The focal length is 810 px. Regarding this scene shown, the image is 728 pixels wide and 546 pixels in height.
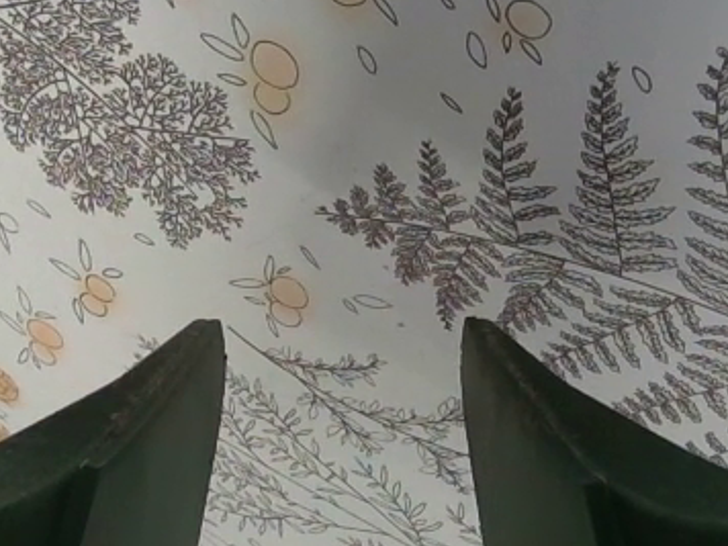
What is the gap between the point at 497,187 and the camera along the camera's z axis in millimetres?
160

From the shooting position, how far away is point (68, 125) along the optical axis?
0.627ft

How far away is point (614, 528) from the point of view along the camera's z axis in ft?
0.211

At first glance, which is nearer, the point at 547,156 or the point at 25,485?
the point at 25,485

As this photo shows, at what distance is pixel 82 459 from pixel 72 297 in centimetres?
15.9

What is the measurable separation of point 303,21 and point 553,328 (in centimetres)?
8.4

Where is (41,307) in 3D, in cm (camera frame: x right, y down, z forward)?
(-9.7, 1.0, 24.0)

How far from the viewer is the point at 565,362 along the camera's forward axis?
0.181 m

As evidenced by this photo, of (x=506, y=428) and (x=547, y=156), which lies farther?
(x=547, y=156)

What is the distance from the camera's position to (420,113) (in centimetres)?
15.6

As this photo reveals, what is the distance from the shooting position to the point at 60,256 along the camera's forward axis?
0.222 metres

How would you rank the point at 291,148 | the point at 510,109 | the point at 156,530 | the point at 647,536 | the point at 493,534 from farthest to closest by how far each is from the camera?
1. the point at 291,148
2. the point at 510,109
3. the point at 493,534
4. the point at 156,530
5. the point at 647,536

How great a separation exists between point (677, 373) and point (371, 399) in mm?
76

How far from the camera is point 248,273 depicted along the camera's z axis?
200 mm

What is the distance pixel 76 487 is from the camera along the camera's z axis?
0.074 meters

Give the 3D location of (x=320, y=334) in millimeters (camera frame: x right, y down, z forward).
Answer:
(-11, 15, 204)

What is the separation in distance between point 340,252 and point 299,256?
0.011 meters

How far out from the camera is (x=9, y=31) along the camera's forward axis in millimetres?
180

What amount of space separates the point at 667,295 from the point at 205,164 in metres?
0.104

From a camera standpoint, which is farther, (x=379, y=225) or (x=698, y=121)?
(x=379, y=225)

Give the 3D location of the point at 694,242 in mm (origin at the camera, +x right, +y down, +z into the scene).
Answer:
(62, -6, 153)

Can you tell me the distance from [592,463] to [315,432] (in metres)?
0.153

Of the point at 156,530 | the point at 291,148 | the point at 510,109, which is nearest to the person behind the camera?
the point at 156,530
